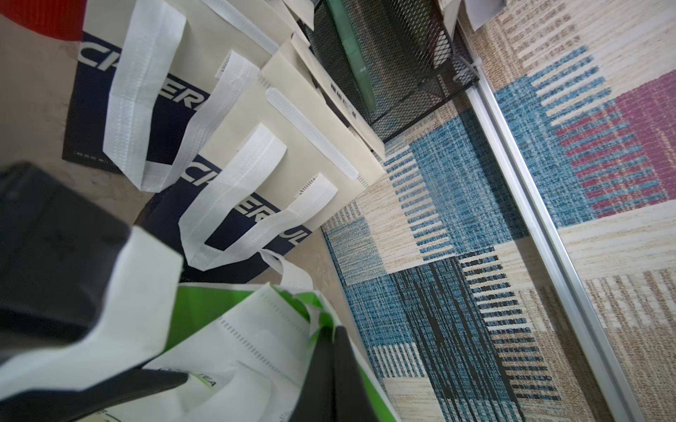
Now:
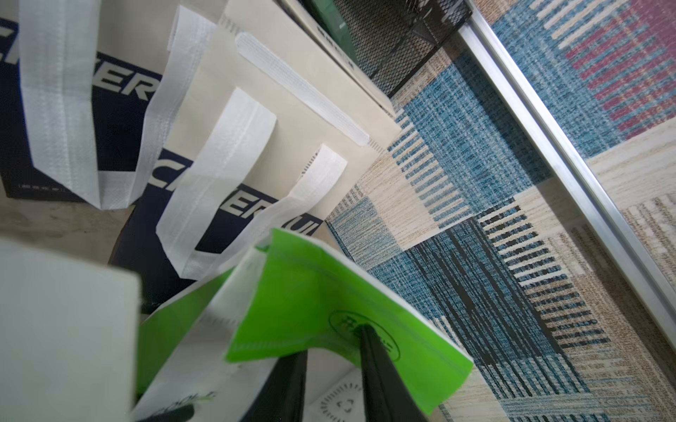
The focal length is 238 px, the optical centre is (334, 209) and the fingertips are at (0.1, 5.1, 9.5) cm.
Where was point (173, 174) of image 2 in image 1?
[200, 174]
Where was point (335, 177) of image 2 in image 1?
[326, 199]
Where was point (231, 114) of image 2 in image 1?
[253, 142]
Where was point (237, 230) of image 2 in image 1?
[241, 233]
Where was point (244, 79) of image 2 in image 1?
[267, 118]
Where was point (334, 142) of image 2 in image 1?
[329, 173]
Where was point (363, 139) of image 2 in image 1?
[353, 174]
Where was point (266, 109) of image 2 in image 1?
[280, 141]
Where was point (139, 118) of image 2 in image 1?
[182, 121]
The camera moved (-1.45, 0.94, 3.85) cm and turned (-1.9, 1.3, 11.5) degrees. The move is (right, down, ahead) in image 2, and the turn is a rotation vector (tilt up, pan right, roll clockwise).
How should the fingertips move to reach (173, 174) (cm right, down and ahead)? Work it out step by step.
In image 1: (200, 174)
Lens distortion: small
With the camera's turn undone = (200, 174) rotated by (1.9, -1.3, -11.5) degrees = (187, 194)
Parallax in y = 194 − 174 = 20 px
Pixels from centre = 194 − 209 = -15 px
Depth = (focal length × move down − pixels from centre × move ahead) / parallax = (238 × 0.94 − (-15) × 3.85) / 20 = (223.72 − (-57.75)) / 20 = 281.47 / 20 = 14.1 cm
Right of the camera ≈ -9.6 cm
Down from the camera ≈ -1.9 cm
From the fingertips = (right, down, depth) − fingertips = (-9.6, -1.9, 14.1) − (0.1, 5.1, 9.5) = (-9.7, -7.0, 4.6) cm
Between the fingers? no
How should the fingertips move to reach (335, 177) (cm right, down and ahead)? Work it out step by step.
In image 1: (326, 199)
Lens distortion: small
With the camera's turn undone = (326, 199) rotated by (1.9, -1.3, -11.5) degrees = (318, 193)
Parallax in x = 318 − 335 = -17 px
Pixels from centre = 318 − 334 = -16 px
Depth = (focal length × move right − pixels from centre × move ahead) / parallax = (238 × (-1.45) − (-16) × 3.85) / (-17) = (-345.1 − (-61.6)) / (-17) = -283.5 / (-17) = 16.7 cm
Right of the camera = (x − centre x) × depth / focal length = (335 − 334) × 16.7 / 238 = 0.1 cm
Down from the camera = (y − centre y) × depth / focal length = (177 − 209) × 16.7 / 238 = -2.2 cm
From the fingertips = (right, down, depth) − fingertips = (0.1, -2.2, 16.7) − (0.1, 5.1, 9.5) = (0.0, -7.3, 7.2) cm
Between the fingers? no
